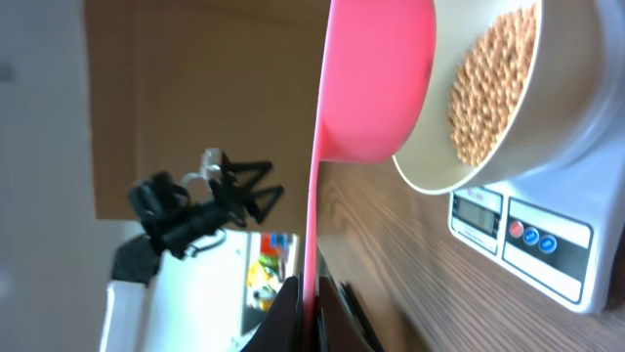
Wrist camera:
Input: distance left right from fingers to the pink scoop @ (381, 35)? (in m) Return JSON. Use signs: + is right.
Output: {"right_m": 0.025}
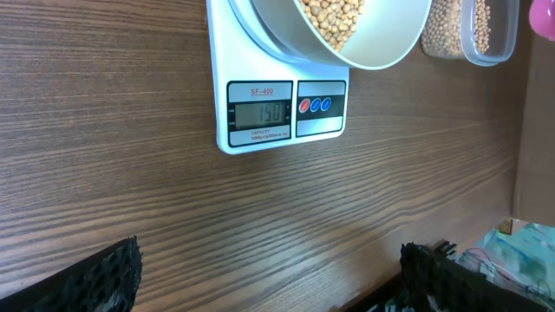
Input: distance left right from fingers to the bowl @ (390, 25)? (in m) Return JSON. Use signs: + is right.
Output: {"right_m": 0.098}
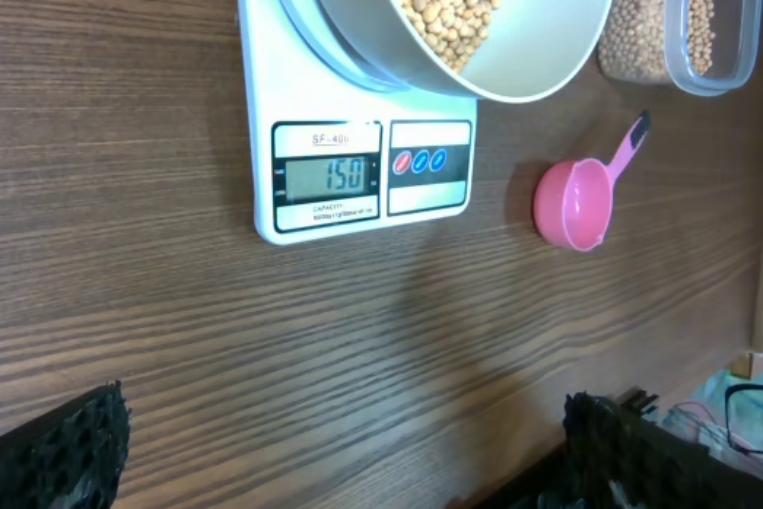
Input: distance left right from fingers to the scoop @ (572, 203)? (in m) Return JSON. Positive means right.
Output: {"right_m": 0.177}
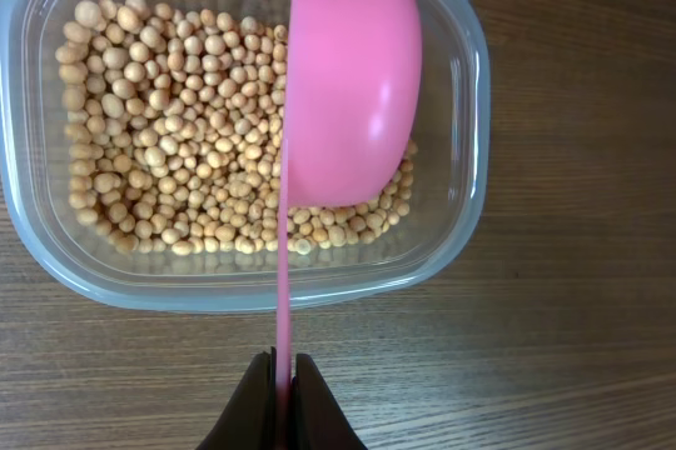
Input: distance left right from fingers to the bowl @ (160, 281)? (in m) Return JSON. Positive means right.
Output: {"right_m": -0.040}
